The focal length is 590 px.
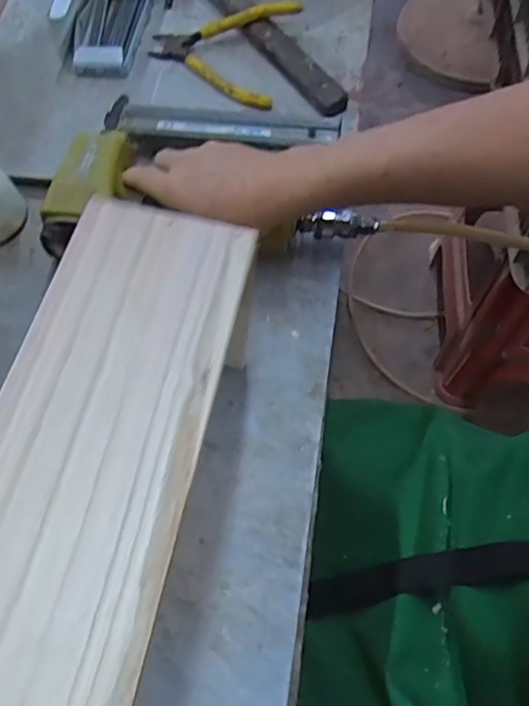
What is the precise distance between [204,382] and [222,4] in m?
0.51

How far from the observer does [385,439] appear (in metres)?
0.49

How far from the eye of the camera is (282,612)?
0.37 meters

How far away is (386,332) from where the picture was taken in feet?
3.91

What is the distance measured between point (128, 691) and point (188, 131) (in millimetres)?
433

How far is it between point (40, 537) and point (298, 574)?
20.3cm

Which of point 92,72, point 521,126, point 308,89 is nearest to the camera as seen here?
point 521,126

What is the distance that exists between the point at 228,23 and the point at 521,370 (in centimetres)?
71.5

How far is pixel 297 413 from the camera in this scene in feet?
1.39

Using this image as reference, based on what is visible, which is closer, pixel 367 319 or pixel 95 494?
pixel 95 494

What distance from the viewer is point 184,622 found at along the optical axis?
368 mm

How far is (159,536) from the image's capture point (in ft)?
0.75

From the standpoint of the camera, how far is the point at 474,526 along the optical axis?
432mm

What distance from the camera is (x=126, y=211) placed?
0.30 m

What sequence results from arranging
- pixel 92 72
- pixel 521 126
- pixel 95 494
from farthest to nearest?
pixel 92 72, pixel 521 126, pixel 95 494

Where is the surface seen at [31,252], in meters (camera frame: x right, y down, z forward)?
(-0.200, -0.086, 0.505)

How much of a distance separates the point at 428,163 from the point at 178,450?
0.770 feet

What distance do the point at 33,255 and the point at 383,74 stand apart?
1.23 meters

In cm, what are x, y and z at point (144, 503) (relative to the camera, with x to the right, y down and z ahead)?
(-4.8, 6.0, 23.4)

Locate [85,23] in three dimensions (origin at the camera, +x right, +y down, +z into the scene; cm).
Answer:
(-18.3, -33.6, 59.9)

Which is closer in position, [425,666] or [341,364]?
[425,666]

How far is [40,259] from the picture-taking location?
0.50 meters

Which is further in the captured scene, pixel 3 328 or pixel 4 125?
pixel 4 125
